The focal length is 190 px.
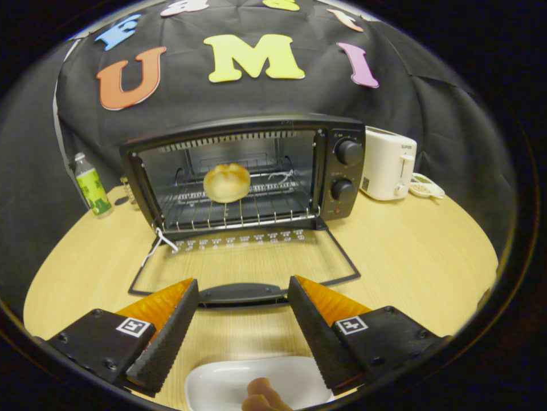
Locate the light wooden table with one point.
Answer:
(415, 257)

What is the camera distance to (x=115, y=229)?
29.9 centimetres

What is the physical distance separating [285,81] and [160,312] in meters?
0.74

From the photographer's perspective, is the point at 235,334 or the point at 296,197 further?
the point at 296,197

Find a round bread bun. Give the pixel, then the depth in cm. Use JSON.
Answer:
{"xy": [227, 183], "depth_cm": 23.8}

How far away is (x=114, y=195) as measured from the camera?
45.3cm

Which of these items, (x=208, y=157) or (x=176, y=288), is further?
(x=208, y=157)

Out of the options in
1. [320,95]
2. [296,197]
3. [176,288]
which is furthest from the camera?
[320,95]

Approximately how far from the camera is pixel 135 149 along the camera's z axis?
0.571ft

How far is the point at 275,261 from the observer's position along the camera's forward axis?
0.24 metres

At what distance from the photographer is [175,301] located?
9.4 cm

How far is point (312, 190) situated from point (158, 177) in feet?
0.78

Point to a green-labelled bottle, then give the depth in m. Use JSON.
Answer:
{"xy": [92, 185], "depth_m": 0.286}

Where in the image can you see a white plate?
(227,383)

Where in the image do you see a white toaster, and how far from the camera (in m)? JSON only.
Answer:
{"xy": [388, 164], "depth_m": 0.317}

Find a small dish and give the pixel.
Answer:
(426, 186)

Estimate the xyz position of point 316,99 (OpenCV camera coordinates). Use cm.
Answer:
(17.5, -44.2, 56.5)

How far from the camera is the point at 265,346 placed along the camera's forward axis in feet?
0.44

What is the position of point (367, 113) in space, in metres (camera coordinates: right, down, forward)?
(0.420, -0.447, 0.629)

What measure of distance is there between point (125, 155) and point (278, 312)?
0.29 m

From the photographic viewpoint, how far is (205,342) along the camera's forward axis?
13.2cm

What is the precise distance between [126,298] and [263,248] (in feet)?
0.73

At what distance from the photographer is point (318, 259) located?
0.805 feet
